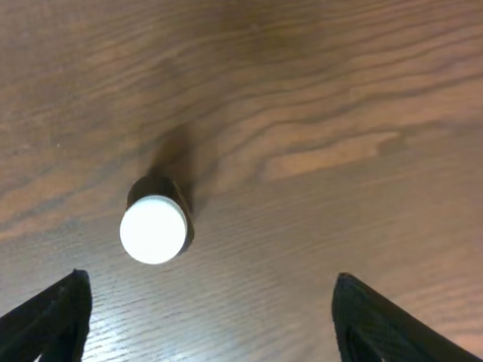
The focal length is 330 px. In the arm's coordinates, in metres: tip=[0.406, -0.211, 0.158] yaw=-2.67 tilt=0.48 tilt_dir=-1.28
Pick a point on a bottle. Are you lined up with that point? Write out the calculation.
Bottle: pixel (155, 227)
Going straight down, the gripper lands at: (192, 230)
Offset right in the picture ≈ -0.020 m
Offset up in the picture ≈ 0.015 m
Picture right, in the arm's axes = (cos(yaw), sin(yaw)) = (cos(-2.67), sin(-2.67)) = (-0.891, -0.454)
Picture up, in the arm's axes = (-sin(yaw), cos(yaw)) = (0.454, -0.891)
Move = offset right × picture right + offset up × picture up = -0.020 × (-0.891, -0.454) + 0.015 × (0.454, -0.891) = (0.025, -0.004) m
Target = tip + move = (0.406, -0.211) + (0.025, -0.004) = (0.431, -0.215) m
Length of the move = √(0.025² + (-0.004)²) = 0.025 m
Lined up (within 0.02 m)? 0.025 ≥ 0.02, so no
